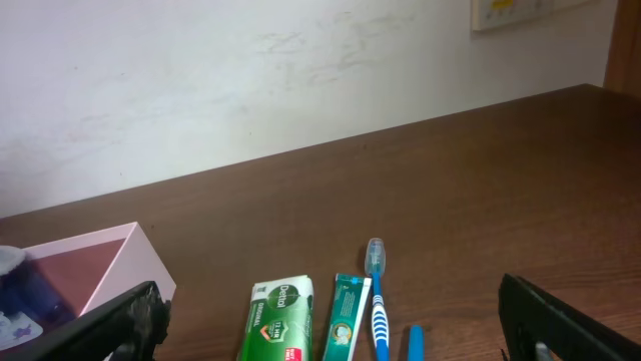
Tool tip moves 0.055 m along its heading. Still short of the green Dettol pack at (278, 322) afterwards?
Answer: yes
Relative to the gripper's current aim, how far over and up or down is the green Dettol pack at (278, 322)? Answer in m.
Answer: left: 0.031; down: 0.138
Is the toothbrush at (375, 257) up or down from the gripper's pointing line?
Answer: down
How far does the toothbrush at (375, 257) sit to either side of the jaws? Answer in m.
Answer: right: 0.054
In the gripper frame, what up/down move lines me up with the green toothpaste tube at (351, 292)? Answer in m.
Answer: down: 0.142
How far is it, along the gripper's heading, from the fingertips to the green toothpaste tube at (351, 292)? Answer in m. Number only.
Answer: 0.151
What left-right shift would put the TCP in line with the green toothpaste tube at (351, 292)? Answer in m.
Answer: right: 0.029
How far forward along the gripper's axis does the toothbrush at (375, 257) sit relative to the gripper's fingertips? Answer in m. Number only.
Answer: 0.181
